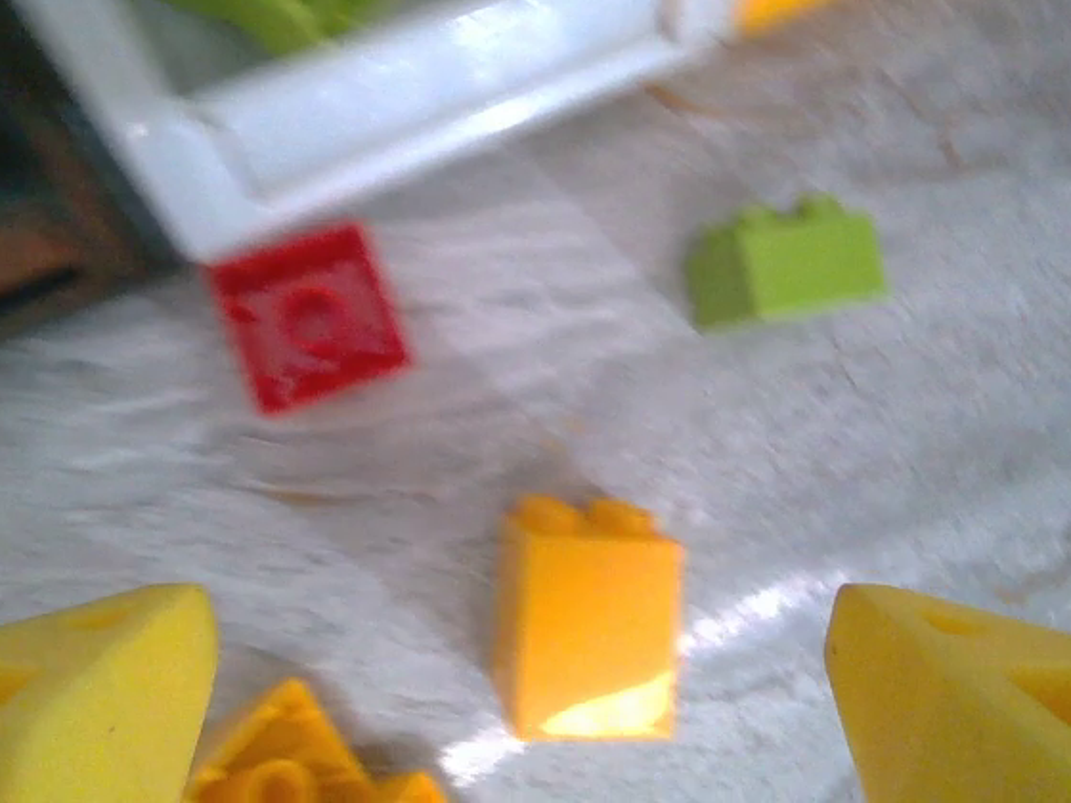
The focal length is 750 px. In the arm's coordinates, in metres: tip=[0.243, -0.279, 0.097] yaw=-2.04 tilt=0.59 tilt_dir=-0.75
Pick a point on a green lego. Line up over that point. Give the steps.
Green lego: pixel (765, 266)
Spot straight below the gripper: (454, 539)
Gap right in the picture ≈ 0.061 m
Gap up in the picture ≈ 0.058 m
Picture right, in the arm's axes = (cos(yaw), sin(yaw)) = (cos(-2.04), sin(-2.04)) = (-0.452, -0.892)
Picture up, in the arm's axes = (-sin(yaw), cos(yaw)) = (0.892, -0.452)
Move = gap right × picture right + gap up × picture up = 0.061 × (-0.452, -0.892) + 0.058 × (0.892, -0.452) = (0.024, -0.081) m
Target = tip + move = (0.243, -0.279) + (0.024, -0.081) = (0.267, -0.360) m
Length of the move = √(0.024² + (-0.081)²) = 0.084 m
Lined up before moving (within 0.02 m)? 0.084 ≥ 0.02, so no
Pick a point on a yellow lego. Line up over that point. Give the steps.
Yellow lego: pixel (588, 584)
Spot straight below the gripper: (454, 539)
Gap right in the picture ≈ 0.023 m
Gap up in the picture ≈ -0.005 m
Picture right, in the arm's axes = (cos(yaw), sin(yaw)) = (cos(-2.04), sin(-2.04)) = (-0.452, -0.892)
Picture up, in the arm's axes = (-sin(yaw), cos(yaw)) = (0.892, -0.452)
Move = gap right × picture right + gap up × picture up = 0.023 × (-0.452, -0.892) + (-0.005) × (0.892, -0.452) = (-0.015, -0.018) m
Target = tip + move = (0.243, -0.279) + (-0.015, -0.018) = (0.228, -0.297) m
Length of the move = √((-0.015)² + (-0.018)²) = 0.023 m
Lined up before moving (within 0.02 m)? 0.023 ≥ 0.02, so no
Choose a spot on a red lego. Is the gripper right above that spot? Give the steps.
Red lego: pixel (306, 310)
Spot straight below the gripper: (454, 539)
Gap right in the picture ≈ -0.032 m
Gap up in the picture ≈ 0.048 m
Picture right, in the arm's axes = (cos(yaw), sin(yaw)) = (cos(-2.04), sin(-2.04)) = (-0.452, -0.892)
Picture up, in the arm's axes = (-sin(yaw), cos(yaw)) = (0.892, -0.452)
Move = gap right × picture right + gap up × picture up = -0.032 × (-0.452, -0.892) + 0.048 × (0.892, -0.452) = (0.057, 0.007) m
Target = tip + move = (0.243, -0.279) + (0.057, 0.007) = (0.300, -0.272) m
Length of the move = √(0.057² + 0.007²) = 0.057 m
Lined up (within 0.02 m)? 0.057 ≥ 0.02, so no
